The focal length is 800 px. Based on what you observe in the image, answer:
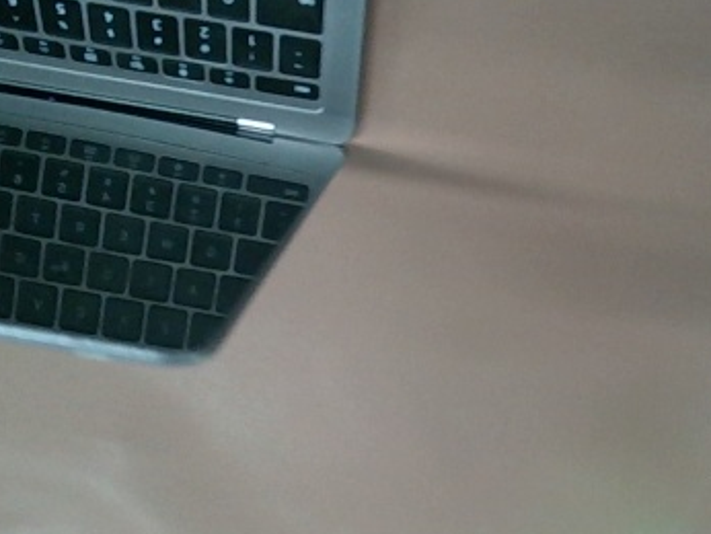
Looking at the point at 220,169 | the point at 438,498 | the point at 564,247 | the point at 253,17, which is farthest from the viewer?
the point at 438,498

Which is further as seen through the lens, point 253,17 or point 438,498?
point 438,498

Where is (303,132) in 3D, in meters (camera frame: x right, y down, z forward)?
(-0.021, -0.056, 0.345)

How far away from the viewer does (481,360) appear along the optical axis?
1.347 feet

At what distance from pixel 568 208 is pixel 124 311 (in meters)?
0.192

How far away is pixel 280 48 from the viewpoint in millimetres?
326

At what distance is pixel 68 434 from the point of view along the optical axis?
1.605 feet

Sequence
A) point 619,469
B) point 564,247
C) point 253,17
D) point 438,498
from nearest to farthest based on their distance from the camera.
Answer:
point 253,17 < point 564,247 < point 619,469 < point 438,498

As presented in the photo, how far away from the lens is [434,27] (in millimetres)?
319

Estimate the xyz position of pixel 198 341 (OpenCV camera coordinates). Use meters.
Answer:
(-0.055, 0.027, 0.289)

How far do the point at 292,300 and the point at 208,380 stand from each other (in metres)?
0.078

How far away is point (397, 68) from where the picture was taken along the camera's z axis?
0.331 metres

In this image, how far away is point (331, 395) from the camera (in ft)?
1.442

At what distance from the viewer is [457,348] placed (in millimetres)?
408

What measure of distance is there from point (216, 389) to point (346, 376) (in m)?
0.075

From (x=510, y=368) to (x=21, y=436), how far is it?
0.298m

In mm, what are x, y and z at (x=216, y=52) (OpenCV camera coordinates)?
(-54, -85, 331)

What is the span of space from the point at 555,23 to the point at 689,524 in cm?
32.1

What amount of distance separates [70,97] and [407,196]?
0.487 ft

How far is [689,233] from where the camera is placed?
0.350 m

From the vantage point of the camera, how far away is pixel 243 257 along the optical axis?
31.3cm

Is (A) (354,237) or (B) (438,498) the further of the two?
(B) (438,498)

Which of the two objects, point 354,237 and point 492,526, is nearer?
point 354,237
